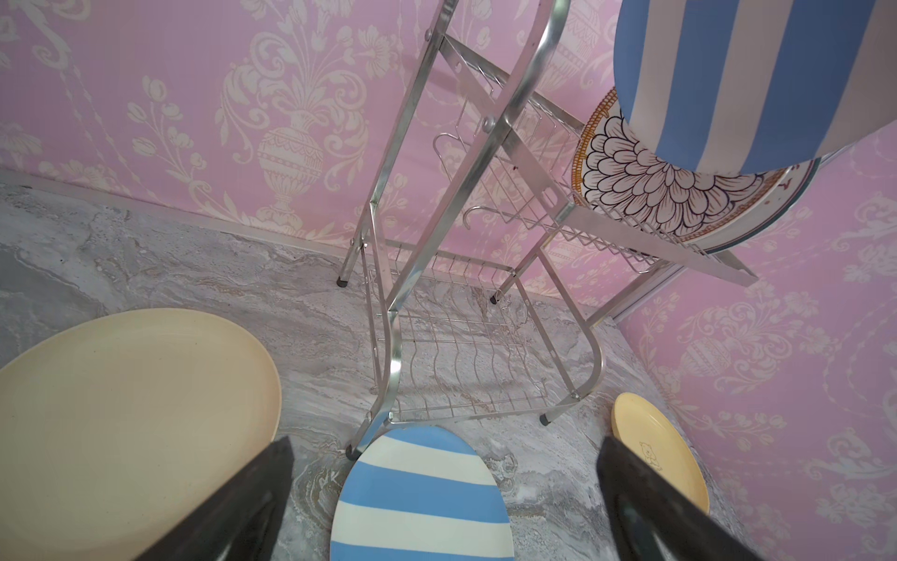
What up/down adjustment of the end effector, in its own frame, centers it on the striped plate at (422, 505)?
Down by 274 millimeters
Is the black-white petal-patterned plate at (686, 203) at a distance of less than 500 millimeters from the tips of the gripper fingers?
Yep
Advance the TCP 200 millimeters along its approach direction: would it remain short of the striped plate at (422, 505)?
Nope
Tell me how much farther the gripper must advance to line up with the silver dish rack at (450, 345).
351 millimeters
How much lateral travel brings the tool tip in line with the silver dish rack at (450, 345)?
Right by 13 millimeters
